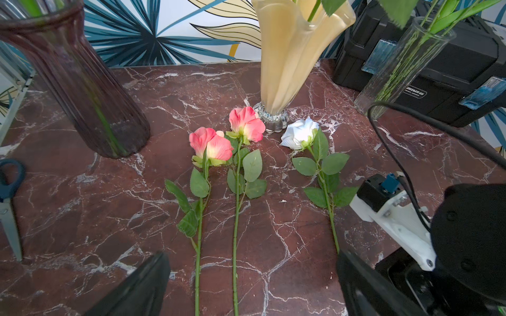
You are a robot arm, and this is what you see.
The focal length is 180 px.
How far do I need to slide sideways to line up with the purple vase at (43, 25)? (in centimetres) left 19.6 centimetres
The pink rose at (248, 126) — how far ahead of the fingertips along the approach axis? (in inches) 11.1 inches
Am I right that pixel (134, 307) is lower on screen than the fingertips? yep
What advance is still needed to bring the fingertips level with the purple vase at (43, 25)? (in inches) 5.4 inches
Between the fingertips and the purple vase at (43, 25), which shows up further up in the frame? the purple vase at (43, 25)
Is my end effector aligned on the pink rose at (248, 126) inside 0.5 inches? nope
